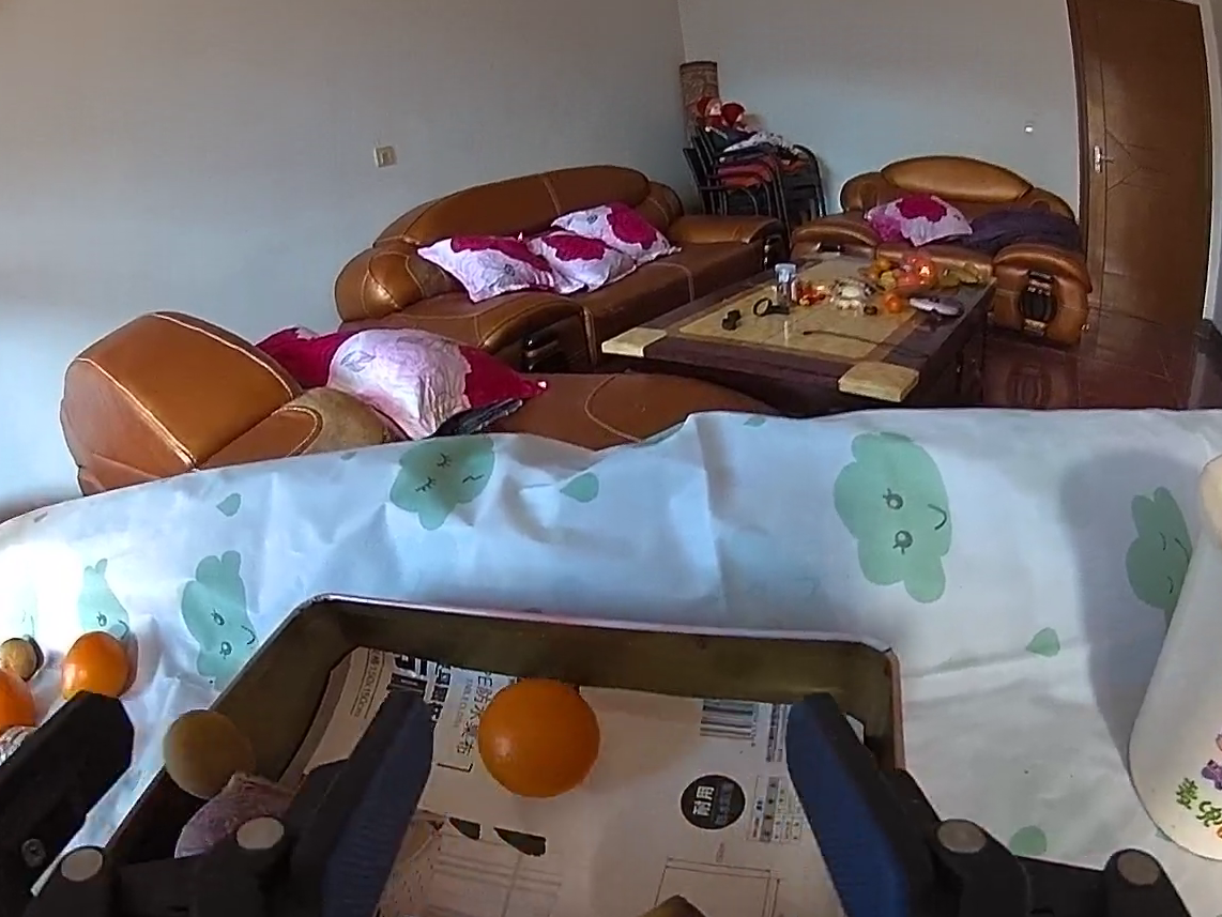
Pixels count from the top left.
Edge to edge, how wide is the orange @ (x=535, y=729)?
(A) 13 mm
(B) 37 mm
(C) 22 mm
(B) 37 mm
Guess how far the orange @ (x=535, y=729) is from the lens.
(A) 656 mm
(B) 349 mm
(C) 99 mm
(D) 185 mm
(D) 185 mm
